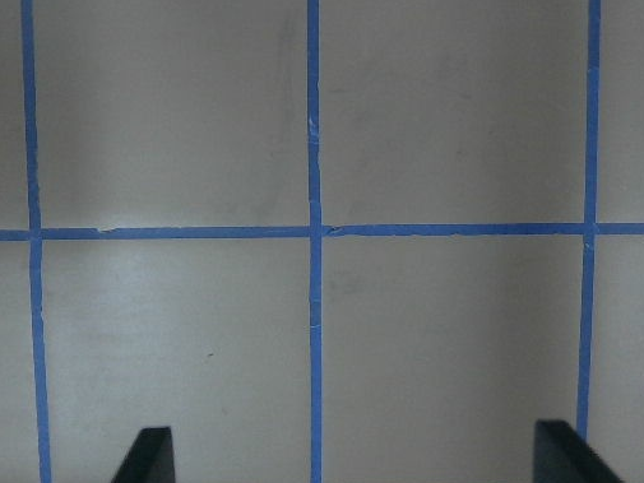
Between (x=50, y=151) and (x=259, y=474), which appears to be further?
(x=259, y=474)

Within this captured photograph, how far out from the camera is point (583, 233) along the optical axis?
52.5 cm

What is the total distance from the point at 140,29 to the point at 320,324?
0.981 feet

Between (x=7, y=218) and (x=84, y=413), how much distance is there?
188 millimetres

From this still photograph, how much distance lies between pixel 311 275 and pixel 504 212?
177 mm

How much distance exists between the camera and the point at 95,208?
51.4 cm

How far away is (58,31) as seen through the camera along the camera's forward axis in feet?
1.629

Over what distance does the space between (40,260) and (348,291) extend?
27.4cm

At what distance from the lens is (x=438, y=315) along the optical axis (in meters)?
0.531

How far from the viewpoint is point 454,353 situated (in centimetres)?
53.5

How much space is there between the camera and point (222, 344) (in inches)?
20.87

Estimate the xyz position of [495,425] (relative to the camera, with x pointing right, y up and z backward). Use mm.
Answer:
(156, -165, -543)

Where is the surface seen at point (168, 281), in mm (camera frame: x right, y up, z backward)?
(-135, -35, -523)

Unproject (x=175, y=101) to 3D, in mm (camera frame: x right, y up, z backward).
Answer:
(-127, 121, -505)

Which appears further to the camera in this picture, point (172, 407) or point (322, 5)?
point (172, 407)

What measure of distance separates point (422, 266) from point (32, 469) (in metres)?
0.399

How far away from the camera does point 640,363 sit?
21.22 inches

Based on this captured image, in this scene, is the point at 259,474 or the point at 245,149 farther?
the point at 259,474

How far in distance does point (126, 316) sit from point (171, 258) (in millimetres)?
67

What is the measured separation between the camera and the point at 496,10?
502 mm

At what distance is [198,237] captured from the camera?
51.9 centimetres
